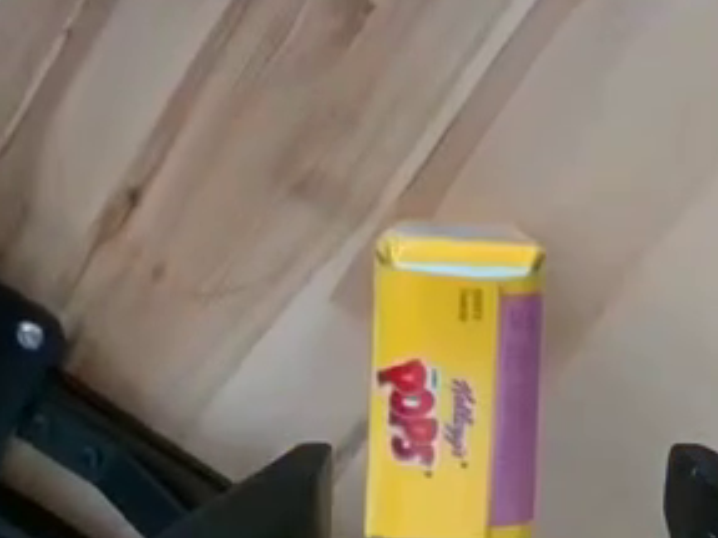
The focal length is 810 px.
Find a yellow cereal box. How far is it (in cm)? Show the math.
Position in the image: (457, 359)
Edges: (373, 382), (537, 388)
Size in pixels = √((537 − 373)² + (388 − 382)²) = 164 px
True size ≈ 3.7 cm
Distance from the camera = focal length × true size / size in pixels = 810 × 3.7 / 164 = 18.3 cm
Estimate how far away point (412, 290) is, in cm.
17.8
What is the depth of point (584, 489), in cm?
32.2
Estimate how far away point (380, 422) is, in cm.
18.6
